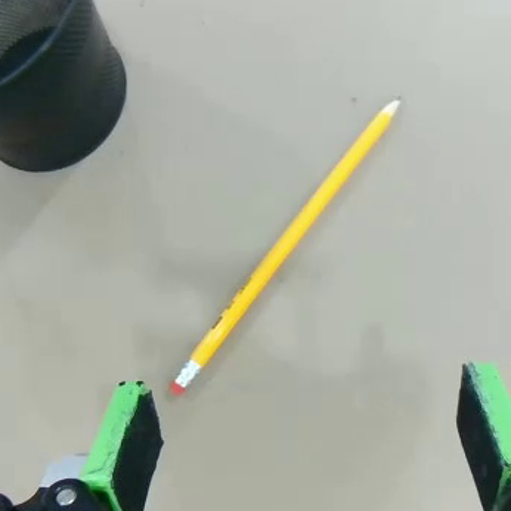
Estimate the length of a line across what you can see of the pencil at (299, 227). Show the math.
True size ≈ 18.0 cm
Opposite edges: (173, 393), (396, 101)
Apparent size = sqrt((396 - 173)^2 + (393 - 101)^2) = 367 px
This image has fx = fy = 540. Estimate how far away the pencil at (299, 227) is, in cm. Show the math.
Depth = focal length * true size / apparent size = 540 * 18.0 / 367 = 26.5 cm
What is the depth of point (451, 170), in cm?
26.7
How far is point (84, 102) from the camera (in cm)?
20.4
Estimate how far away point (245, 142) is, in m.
0.254
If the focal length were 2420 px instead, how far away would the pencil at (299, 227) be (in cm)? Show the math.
Depth = focal length * true size / apparent size = 2420 * 18.0 / 367 = 118.7 cm
